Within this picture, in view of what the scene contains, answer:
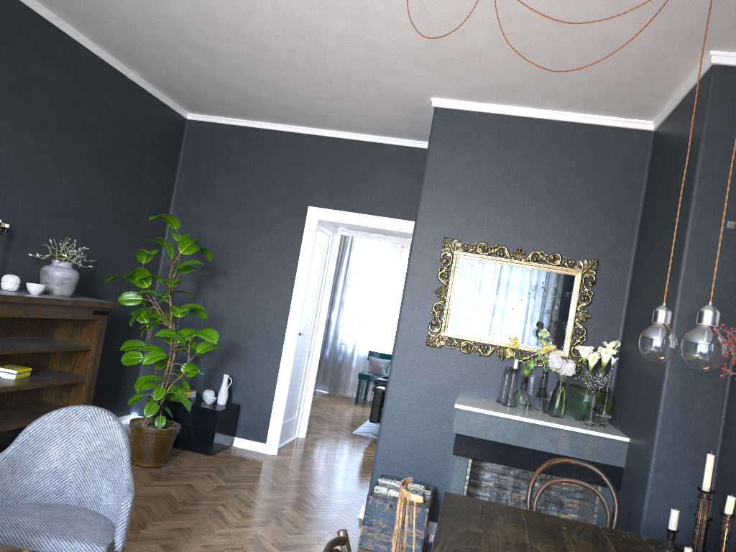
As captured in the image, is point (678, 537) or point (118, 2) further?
point (118, 2)

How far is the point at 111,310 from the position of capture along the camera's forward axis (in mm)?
5424

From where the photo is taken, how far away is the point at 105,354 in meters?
5.45

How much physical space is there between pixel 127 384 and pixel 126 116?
2.40 meters

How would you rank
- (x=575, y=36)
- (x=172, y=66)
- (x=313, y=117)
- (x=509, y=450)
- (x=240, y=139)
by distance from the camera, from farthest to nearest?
(x=240, y=139), (x=313, y=117), (x=172, y=66), (x=509, y=450), (x=575, y=36)

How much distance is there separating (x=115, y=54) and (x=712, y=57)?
4003 millimetres

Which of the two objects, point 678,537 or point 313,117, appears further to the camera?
point 313,117

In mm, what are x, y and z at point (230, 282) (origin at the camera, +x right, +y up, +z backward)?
(-1286, 31, -5957)

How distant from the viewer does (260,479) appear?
4.94 metres

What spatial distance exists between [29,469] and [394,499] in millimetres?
2090

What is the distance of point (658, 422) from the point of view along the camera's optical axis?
314cm

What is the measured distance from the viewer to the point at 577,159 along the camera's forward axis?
436cm

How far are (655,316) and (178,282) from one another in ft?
12.3

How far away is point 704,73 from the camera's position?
10.9 feet

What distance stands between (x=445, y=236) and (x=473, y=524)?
2.48m

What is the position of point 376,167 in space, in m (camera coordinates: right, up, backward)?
(0.08, 1.08, -5.78)

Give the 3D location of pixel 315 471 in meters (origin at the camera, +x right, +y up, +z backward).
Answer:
(-0.45, -1.58, -5.45)

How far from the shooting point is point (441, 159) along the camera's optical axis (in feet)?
14.9

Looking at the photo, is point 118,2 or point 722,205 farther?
point 118,2

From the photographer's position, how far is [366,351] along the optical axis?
10297mm

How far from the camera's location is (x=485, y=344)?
439 cm

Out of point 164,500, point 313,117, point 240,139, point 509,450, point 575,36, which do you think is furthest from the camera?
point 240,139

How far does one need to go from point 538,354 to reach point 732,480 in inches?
60.7
